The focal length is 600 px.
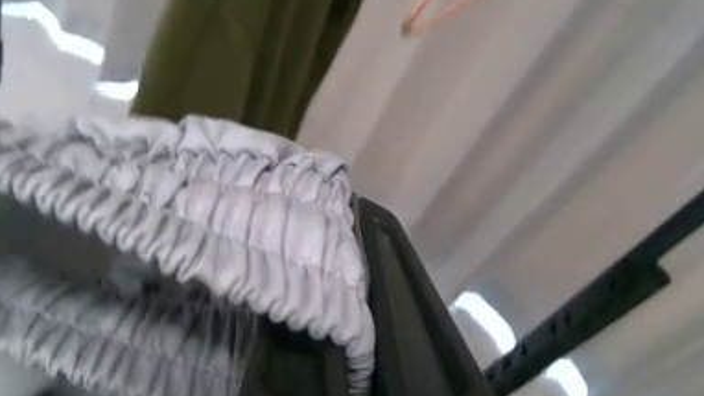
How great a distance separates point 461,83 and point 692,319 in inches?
25.73

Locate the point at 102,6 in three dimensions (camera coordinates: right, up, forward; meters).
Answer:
(-0.615, 0.472, 1.433)

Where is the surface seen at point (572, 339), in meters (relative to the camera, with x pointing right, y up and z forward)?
(0.200, -0.131, 0.563)

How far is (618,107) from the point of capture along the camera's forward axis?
1097mm

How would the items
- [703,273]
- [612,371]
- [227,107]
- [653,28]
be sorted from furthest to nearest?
[612,371]
[703,273]
[653,28]
[227,107]

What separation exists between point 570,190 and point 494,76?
0.885 ft

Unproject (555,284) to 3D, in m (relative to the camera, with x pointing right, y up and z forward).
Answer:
(0.436, -0.189, 1.336)

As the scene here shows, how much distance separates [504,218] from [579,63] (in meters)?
0.346

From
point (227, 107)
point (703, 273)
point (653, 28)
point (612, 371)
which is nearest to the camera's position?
point (227, 107)

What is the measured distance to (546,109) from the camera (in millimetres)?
1148

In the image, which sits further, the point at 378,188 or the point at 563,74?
the point at 378,188

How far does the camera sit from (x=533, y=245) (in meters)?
1.313

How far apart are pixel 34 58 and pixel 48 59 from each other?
3.4 centimetres

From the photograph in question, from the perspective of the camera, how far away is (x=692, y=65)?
40.21 inches

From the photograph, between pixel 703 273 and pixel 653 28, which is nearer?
pixel 653 28

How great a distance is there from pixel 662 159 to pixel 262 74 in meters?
0.822

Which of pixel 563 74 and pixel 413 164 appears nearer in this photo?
pixel 563 74

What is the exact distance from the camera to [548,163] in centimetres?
119.3

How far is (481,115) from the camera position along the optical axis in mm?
1194

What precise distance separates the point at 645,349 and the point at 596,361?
11.6 cm

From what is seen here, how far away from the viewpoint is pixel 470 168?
4.140 ft

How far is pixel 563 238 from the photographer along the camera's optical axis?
1274mm

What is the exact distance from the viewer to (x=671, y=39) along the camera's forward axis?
1.012 meters
